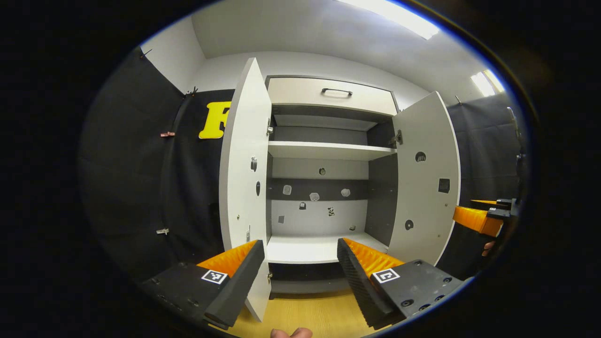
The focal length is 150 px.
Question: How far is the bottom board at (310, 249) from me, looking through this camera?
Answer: 540mm

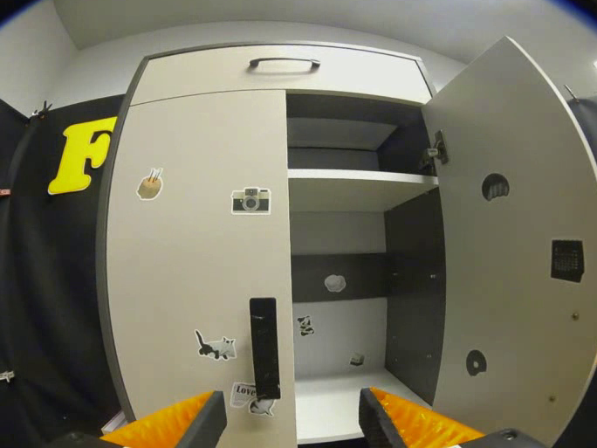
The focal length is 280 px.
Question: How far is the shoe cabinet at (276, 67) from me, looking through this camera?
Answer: 407mm

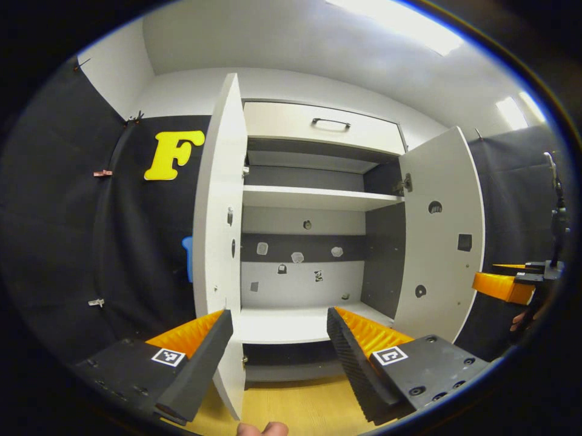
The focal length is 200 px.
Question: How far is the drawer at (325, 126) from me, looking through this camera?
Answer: 460mm

